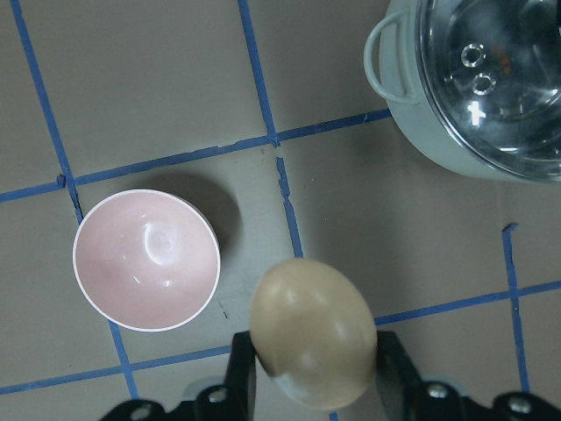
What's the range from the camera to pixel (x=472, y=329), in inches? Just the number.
19.2

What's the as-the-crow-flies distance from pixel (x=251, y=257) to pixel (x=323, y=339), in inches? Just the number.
13.2

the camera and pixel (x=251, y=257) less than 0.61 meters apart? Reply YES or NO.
YES

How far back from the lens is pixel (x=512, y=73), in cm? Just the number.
39.0

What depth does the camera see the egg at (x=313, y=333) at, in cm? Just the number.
14.6

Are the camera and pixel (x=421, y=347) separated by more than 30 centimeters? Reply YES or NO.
YES

